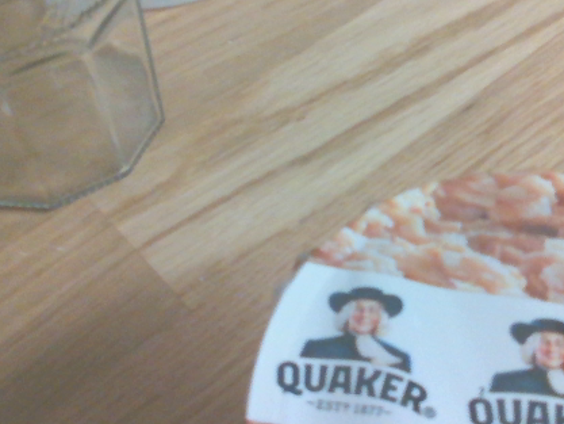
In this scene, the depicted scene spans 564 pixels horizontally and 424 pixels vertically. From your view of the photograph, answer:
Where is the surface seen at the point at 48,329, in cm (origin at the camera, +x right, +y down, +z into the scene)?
(-5.9, 3.0, 21.5)

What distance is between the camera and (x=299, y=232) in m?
0.229

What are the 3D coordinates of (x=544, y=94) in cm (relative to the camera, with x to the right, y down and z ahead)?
(8.3, -3.7, 25.5)

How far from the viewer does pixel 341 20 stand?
0.896 feet

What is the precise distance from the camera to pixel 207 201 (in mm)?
235

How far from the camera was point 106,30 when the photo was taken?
7.80 inches

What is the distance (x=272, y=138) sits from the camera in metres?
0.246

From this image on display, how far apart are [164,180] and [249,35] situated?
62 mm

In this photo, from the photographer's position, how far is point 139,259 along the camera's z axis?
0.739 feet

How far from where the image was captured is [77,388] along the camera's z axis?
0.206m

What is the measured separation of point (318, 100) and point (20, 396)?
4.65 inches

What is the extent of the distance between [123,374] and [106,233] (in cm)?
4.1

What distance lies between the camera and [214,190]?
237 millimetres

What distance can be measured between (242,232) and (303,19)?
8.5cm

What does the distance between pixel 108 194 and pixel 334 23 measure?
0.095m

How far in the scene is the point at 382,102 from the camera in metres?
0.254

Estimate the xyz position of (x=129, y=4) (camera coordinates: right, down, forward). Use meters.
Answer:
(-0.037, -0.051, 0.201)

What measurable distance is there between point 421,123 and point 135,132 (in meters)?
0.085
